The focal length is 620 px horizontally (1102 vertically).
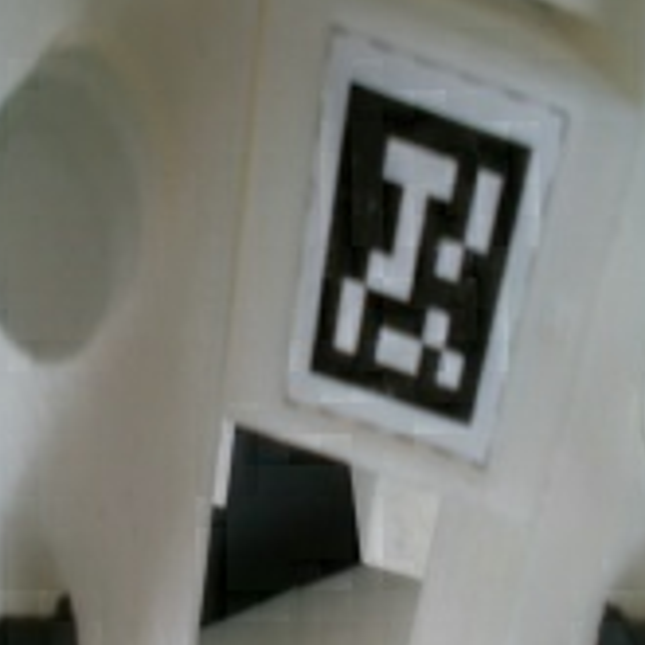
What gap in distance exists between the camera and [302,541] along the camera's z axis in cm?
19.6

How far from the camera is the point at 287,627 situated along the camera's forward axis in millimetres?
190

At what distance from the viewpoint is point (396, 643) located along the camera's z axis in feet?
0.574

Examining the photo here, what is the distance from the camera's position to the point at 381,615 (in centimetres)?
18.2

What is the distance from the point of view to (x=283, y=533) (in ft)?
0.639

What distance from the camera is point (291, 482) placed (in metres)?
0.190

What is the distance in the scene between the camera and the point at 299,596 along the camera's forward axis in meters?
0.196

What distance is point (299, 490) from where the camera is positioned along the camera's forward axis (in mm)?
191
